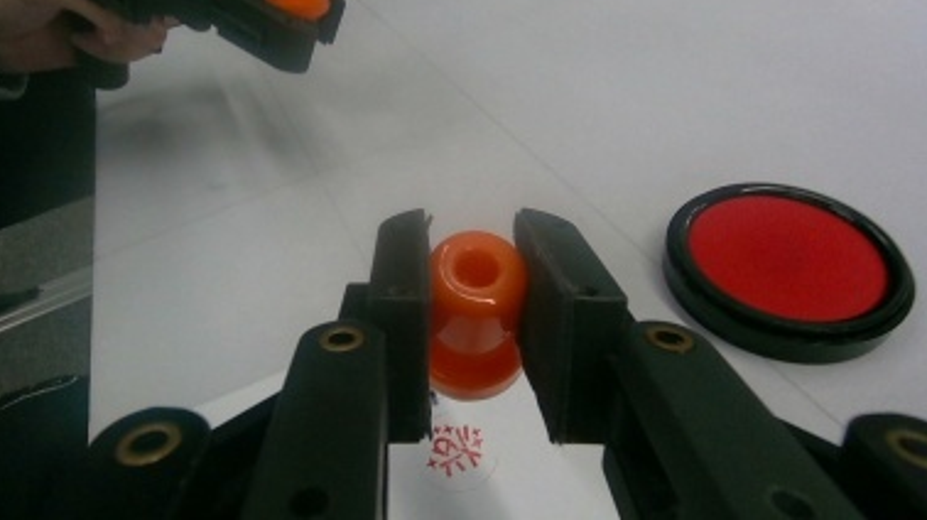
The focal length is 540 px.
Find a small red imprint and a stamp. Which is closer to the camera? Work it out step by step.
Small red imprint: at (457, 450), depth ≈ 15.4 cm
Stamp: at (474, 310), depth ≈ 8.1 cm
Compare the depths: 8.1 < 15.4
Answer: stamp
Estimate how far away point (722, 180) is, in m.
0.219
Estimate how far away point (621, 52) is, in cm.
30.2
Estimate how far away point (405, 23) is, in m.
0.370
